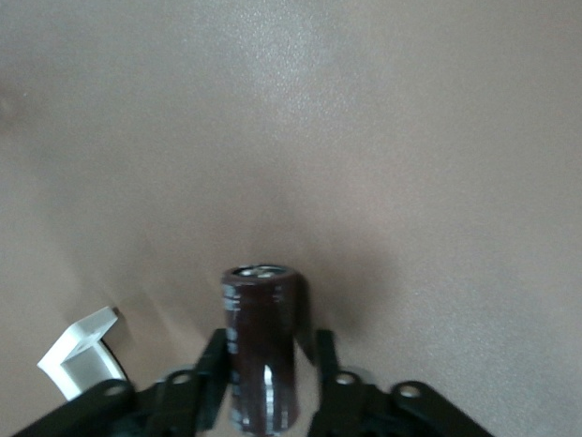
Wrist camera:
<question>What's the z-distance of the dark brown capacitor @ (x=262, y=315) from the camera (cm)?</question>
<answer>~13.0 cm</answer>
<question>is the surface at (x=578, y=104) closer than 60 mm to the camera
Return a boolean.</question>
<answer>false</answer>
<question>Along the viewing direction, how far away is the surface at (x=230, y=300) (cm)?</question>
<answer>~13.2 cm</answer>
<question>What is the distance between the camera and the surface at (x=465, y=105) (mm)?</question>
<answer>~141 mm</answer>
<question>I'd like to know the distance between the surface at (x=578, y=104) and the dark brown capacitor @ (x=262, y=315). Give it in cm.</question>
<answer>~14.2 cm</answer>
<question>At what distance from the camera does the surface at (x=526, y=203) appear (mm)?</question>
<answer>~141 mm</answer>
